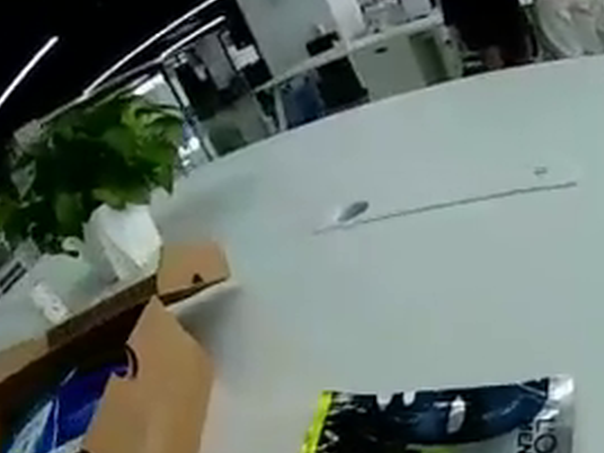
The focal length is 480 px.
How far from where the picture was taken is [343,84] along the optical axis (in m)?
4.754

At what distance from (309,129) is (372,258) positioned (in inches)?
28.53

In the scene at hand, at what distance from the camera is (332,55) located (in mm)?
3604

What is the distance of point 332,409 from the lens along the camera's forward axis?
0.945 feet

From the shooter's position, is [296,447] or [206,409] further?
[206,409]

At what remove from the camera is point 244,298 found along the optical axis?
49.1cm

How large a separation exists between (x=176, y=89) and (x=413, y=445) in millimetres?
6439

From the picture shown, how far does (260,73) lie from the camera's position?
19.104 feet

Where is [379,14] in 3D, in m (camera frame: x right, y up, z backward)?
(0.760, 2.459, -5.031)

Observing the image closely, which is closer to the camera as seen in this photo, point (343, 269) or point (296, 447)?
point (296, 447)

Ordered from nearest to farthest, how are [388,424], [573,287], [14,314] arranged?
[388,424]
[573,287]
[14,314]

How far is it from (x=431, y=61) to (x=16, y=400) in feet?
10.757

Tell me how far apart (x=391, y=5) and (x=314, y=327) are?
546.7 centimetres

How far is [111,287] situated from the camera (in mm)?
794

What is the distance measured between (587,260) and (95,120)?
0.716 metres

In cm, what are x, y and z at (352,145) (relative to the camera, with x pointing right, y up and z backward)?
(8.3, 14.2, -81.7)

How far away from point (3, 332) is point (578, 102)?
4.392ft

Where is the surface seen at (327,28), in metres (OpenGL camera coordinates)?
(0.210, 2.346, -5.261)

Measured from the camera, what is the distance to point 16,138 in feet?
18.549

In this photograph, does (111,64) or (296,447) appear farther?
(111,64)

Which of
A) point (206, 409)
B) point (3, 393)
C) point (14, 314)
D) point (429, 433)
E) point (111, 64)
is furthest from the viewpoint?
point (111, 64)

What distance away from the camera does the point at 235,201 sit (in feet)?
2.770

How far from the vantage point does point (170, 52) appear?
19.561ft
